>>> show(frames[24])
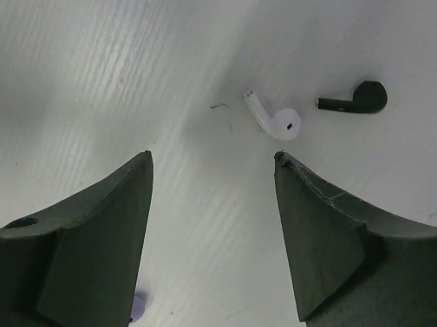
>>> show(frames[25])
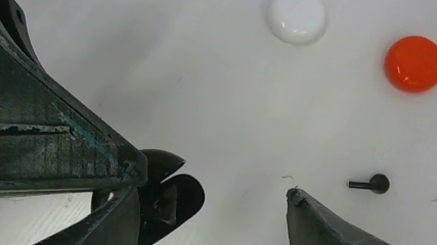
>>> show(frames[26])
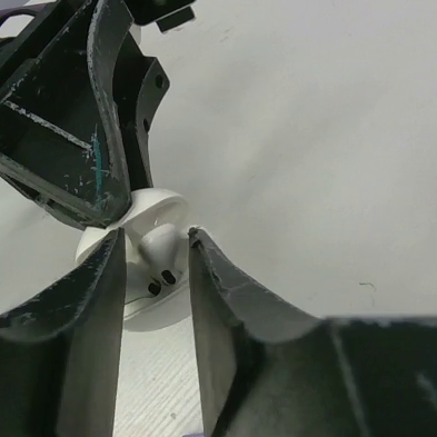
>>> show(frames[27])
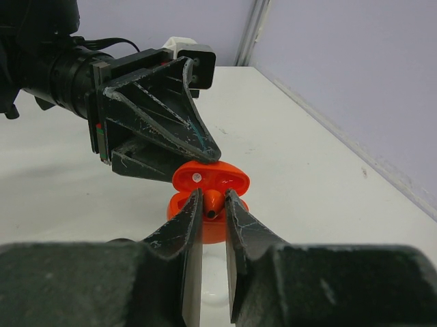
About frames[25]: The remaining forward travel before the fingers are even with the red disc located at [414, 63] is 18.3 cm.
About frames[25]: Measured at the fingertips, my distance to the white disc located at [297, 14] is 24.0 cm.
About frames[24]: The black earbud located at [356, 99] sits 16.5 cm from the camera.
